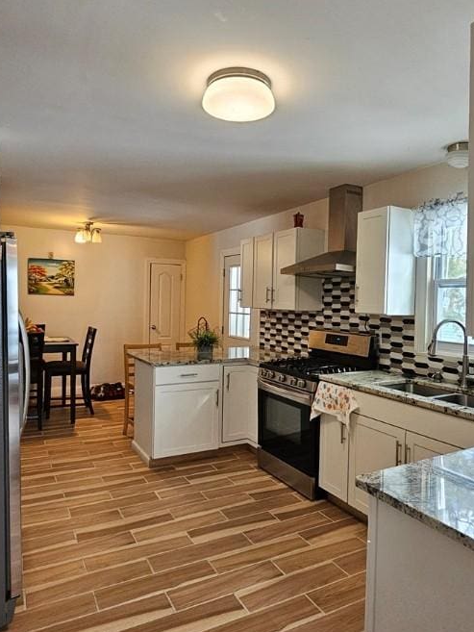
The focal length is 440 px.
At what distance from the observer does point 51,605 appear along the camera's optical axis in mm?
2060

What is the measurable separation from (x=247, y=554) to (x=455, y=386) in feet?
5.23

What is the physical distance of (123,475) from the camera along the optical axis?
3561mm

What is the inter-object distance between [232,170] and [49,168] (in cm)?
139

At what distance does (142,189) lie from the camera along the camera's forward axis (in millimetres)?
3942

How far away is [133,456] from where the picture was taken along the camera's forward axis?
13.1 feet

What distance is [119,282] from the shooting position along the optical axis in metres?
6.75

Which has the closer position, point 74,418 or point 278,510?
point 278,510

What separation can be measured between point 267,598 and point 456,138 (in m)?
2.64

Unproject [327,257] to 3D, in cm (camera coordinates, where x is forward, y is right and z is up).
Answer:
(345, 71, 47)

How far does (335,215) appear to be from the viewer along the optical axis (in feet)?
11.9

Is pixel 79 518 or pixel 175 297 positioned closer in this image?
pixel 79 518

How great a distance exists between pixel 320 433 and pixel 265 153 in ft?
6.45

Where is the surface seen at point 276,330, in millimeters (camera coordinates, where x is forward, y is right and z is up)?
(4703, 423, -152)

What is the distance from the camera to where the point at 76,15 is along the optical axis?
1.50 meters

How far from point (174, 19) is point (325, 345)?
2.81 metres

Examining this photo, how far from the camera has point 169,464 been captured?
3.80 m

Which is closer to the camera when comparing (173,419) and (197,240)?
(173,419)

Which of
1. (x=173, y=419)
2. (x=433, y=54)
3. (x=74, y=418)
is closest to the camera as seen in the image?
(x=433, y=54)

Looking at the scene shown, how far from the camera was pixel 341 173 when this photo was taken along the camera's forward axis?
10.8 feet

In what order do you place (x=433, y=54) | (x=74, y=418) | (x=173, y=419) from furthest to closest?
1. (x=74, y=418)
2. (x=173, y=419)
3. (x=433, y=54)

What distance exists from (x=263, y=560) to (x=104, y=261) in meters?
5.20

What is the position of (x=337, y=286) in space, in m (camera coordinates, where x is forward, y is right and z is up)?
(3.83, 0.89, 0.26)
